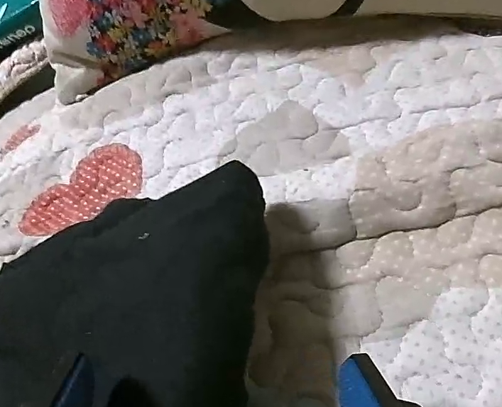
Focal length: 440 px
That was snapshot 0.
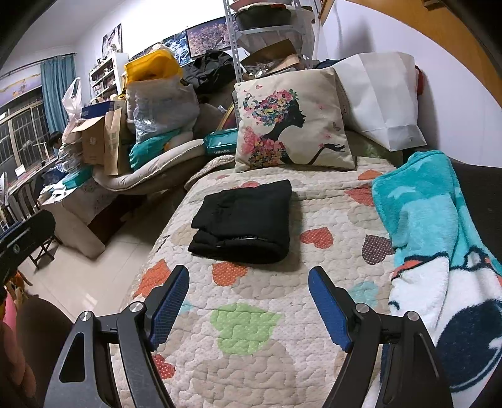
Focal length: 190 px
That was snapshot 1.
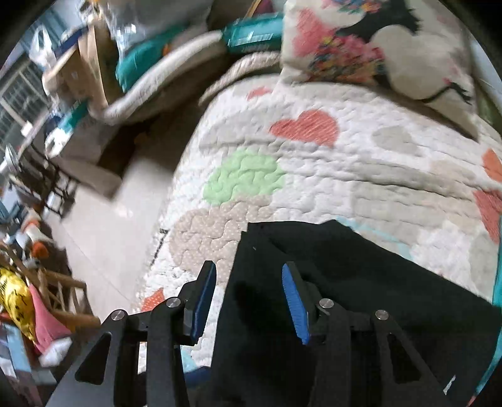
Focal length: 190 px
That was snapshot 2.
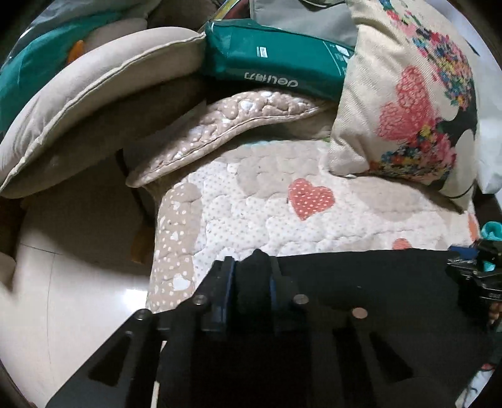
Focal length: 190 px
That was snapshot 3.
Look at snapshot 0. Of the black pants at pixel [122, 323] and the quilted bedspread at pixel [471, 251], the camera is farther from the quilted bedspread.
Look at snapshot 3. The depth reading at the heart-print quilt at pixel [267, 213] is 15.0 cm.
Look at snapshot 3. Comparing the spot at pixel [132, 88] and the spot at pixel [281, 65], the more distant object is the spot at pixel [281, 65].
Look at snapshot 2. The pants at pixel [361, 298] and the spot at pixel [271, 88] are 33.5 cm apart.
